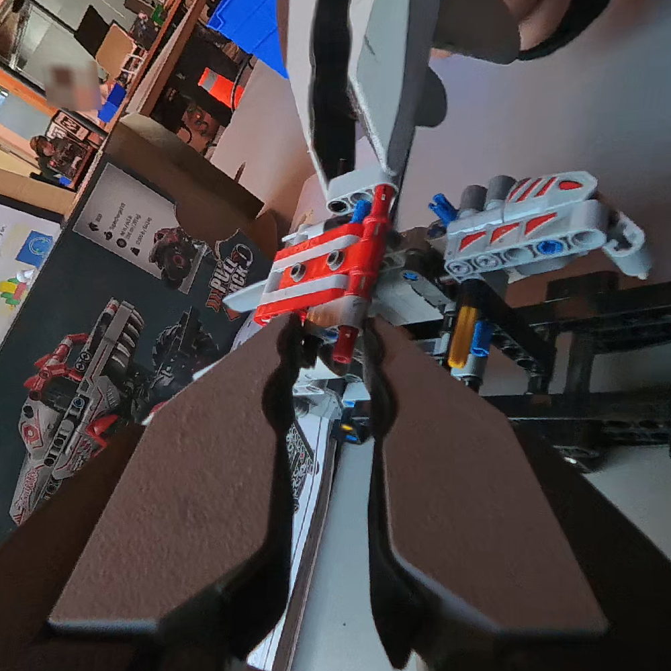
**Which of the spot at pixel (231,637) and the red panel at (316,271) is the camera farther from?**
the red panel at (316,271)

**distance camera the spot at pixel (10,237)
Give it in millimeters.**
460mm

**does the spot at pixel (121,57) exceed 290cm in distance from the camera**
yes

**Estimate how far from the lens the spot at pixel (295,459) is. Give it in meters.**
0.264m

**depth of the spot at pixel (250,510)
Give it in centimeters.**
7.7cm

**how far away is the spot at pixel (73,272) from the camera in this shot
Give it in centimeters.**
31.8cm

